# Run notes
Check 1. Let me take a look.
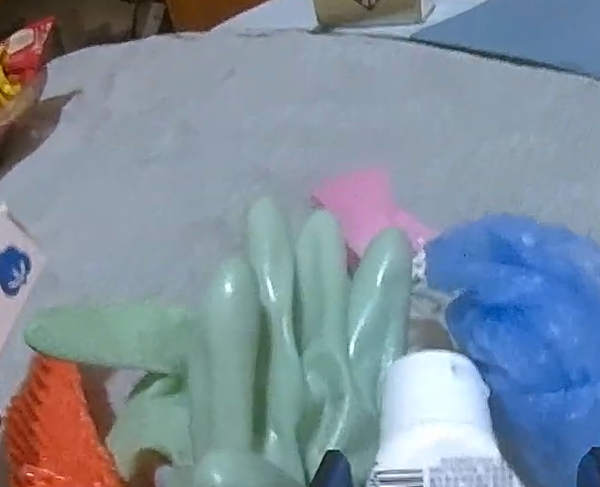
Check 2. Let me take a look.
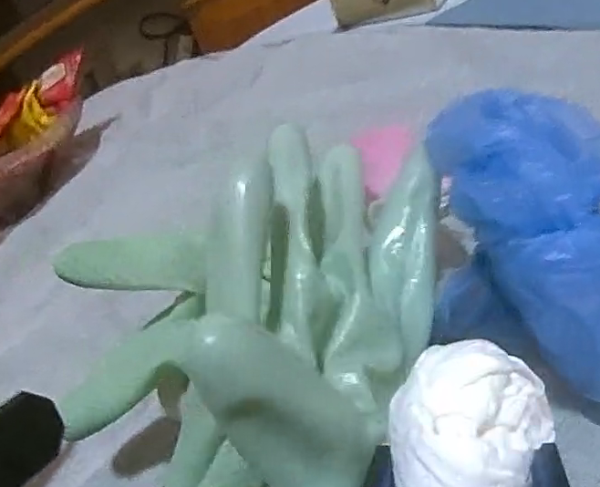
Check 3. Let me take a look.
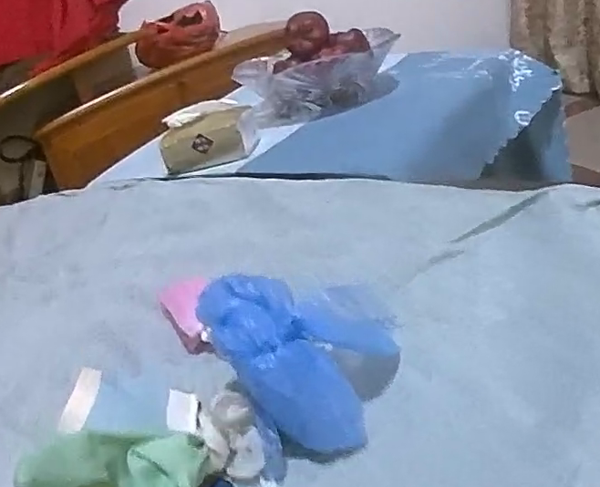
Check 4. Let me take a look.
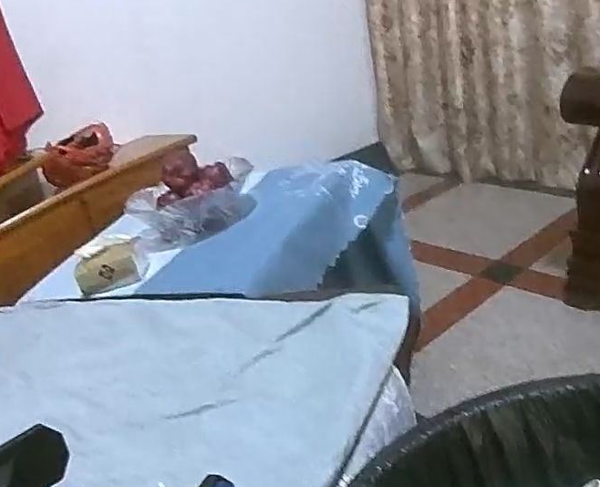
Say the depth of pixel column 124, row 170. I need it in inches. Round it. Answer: 66 inches
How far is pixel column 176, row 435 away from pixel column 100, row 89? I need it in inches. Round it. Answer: 68 inches
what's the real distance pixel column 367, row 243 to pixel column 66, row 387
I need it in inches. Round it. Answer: 30 inches
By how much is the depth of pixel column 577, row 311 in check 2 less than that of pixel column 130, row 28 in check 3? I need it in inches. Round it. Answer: 61 inches
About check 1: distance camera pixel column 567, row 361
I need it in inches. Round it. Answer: 5 inches
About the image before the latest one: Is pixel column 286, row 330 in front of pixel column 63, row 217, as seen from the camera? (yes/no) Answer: yes
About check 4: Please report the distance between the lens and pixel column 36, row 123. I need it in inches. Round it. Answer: 71 inches
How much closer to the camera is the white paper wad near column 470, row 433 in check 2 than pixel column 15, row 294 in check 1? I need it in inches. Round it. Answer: 3 inches
